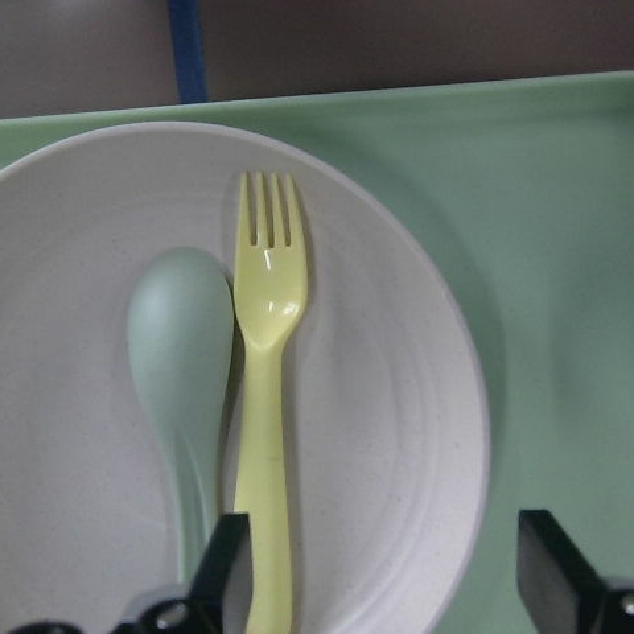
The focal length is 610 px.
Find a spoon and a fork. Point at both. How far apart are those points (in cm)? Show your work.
Spoon: at (180, 307), depth ≈ 20.2 cm
Fork: at (271, 260), depth ≈ 20.6 cm
Gap across the image ≈ 3.3 cm
Depth gap = 20.6 - 20.2 = 0.4 cm
Distance = sqrt(gap across the image^2 + depth gap^2) = sqrt(3.3^2 + 0.4^2) = 3.3 cm
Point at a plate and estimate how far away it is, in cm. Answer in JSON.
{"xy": [41, 502], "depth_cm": 21.6}
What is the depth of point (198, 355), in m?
0.20
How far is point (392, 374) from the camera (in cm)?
21.2
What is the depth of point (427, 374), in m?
0.21
